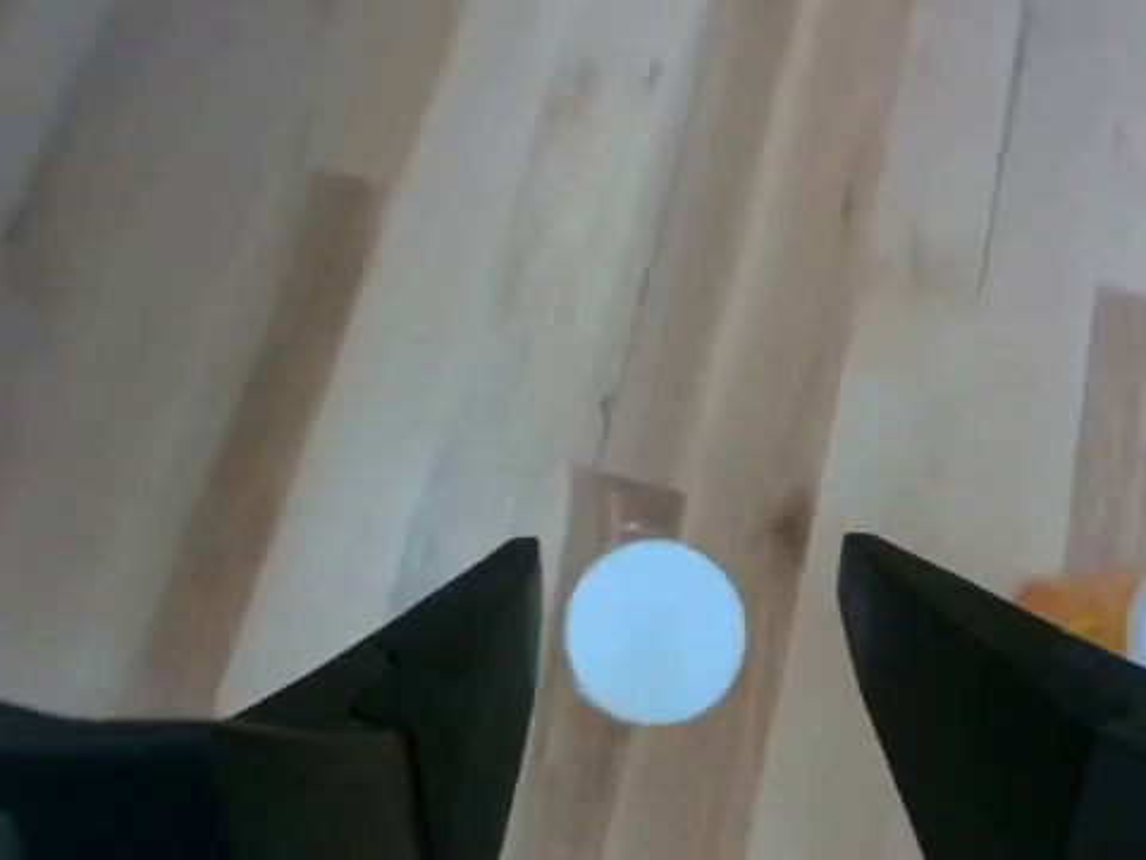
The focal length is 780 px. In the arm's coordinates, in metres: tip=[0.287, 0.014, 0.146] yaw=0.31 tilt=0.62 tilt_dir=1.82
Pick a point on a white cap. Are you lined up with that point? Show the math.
White cap: pixel (655, 610)
Spot straight below the gripper: (647, 606)
Gap right in the image ~ 0.002 m
Gap up in the image ~ -0.002 m
Image right, in the arm's axes = (cos(yaw), sin(yaw)) = (cos(0.31), sin(0.31)) = (0.952, 0.305)
Image up, in the arm's axes = (-sin(yaw), cos(yaw)) = (-0.305, 0.952)
Move = gap right * image right + gap up * image up = 0.002 * (0.952, 0.305) + (-0.002) * (-0.305, 0.952) = (0.003, -0.001) m
Goal = tip + move = (0.287, 0.014) + (0.003, -0.001) = (0.290, 0.013) m
Length of the move = sqrt(0.003**2 + (-0.001)**2) = 0.003 m
Lined up (within 0.02 m)? 0.003 < 0.02, so yes
